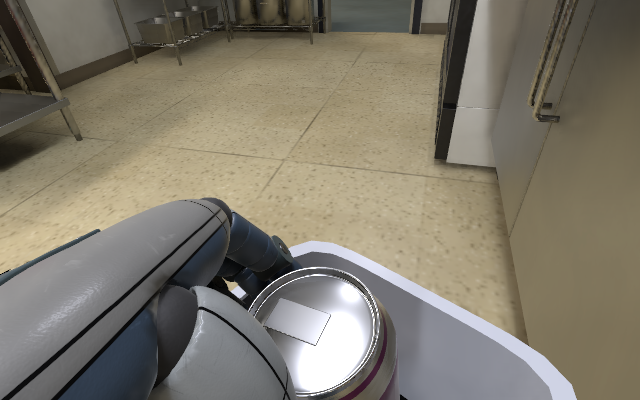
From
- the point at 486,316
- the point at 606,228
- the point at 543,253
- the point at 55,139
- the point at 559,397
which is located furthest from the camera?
the point at 55,139

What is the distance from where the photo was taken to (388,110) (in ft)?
6.451

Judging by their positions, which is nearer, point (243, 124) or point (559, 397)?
point (559, 397)

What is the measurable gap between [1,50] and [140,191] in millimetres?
1788

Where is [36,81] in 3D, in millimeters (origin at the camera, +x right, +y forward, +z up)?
(-1949, 2440, 815)

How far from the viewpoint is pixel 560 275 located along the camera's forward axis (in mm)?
578

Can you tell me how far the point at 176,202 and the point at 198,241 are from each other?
2.1 centimetres

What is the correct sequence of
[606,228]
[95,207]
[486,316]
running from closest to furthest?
[606,228] → [486,316] → [95,207]

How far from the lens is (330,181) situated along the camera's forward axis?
1.427 metres

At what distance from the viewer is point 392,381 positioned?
13.5 centimetres

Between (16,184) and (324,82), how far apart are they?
5.729 ft

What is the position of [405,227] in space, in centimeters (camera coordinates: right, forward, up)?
(28.6, 118.5, -9.2)

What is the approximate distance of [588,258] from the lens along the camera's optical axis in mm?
497

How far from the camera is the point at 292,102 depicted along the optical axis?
2126mm

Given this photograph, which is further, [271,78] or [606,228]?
[271,78]

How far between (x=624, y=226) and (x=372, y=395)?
0.458 meters

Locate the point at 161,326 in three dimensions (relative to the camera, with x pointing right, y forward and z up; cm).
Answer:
(-3.2, 7.2, -2.6)

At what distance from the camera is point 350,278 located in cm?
15.0

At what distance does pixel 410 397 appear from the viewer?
0.367 m

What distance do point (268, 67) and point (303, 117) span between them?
3.323 ft

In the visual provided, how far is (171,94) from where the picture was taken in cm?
233.7

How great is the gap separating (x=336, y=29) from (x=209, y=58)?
142.8cm

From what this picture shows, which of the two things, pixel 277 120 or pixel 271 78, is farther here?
pixel 271 78
